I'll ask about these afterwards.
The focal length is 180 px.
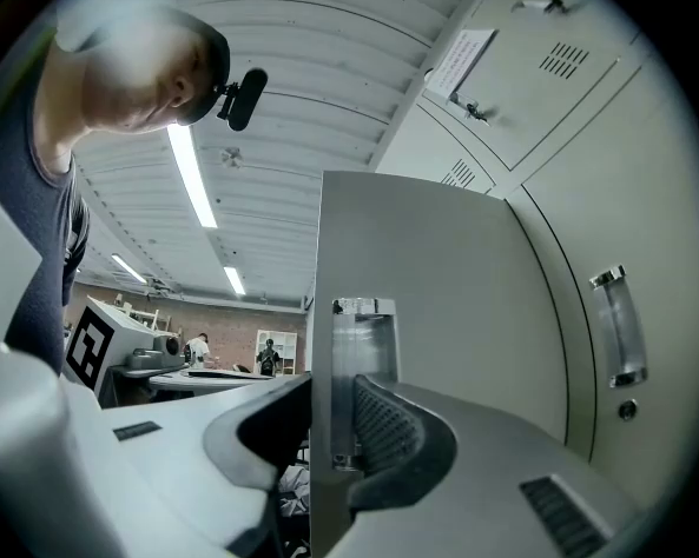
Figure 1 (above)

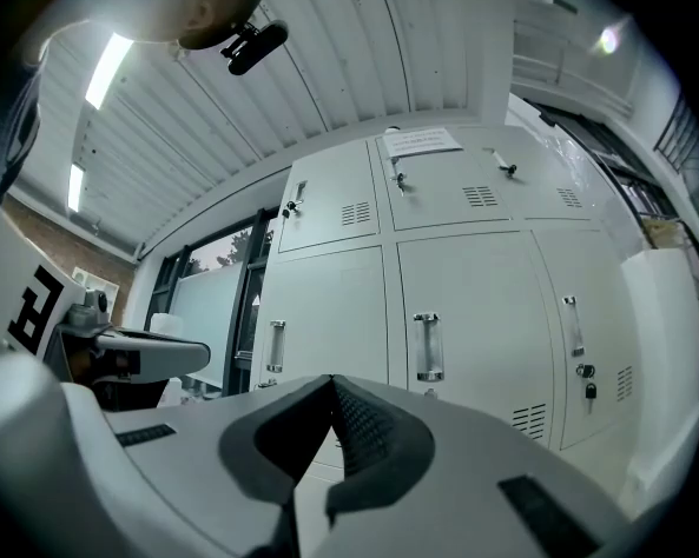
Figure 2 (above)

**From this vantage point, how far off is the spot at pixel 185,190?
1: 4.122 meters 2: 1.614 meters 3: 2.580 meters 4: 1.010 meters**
2

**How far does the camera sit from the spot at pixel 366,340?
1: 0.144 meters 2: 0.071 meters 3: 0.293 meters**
3

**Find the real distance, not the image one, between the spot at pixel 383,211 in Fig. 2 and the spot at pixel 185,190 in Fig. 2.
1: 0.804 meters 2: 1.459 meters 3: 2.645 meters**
3

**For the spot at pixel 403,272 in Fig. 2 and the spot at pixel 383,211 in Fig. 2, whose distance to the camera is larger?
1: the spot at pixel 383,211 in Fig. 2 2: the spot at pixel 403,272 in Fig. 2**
1

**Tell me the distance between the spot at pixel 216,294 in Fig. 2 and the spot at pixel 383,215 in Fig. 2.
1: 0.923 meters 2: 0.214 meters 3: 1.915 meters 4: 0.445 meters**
3

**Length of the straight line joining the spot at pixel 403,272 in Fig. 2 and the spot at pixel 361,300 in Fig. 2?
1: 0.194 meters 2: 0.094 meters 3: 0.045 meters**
2

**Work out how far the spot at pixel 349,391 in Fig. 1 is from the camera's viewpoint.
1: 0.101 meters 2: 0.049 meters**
1

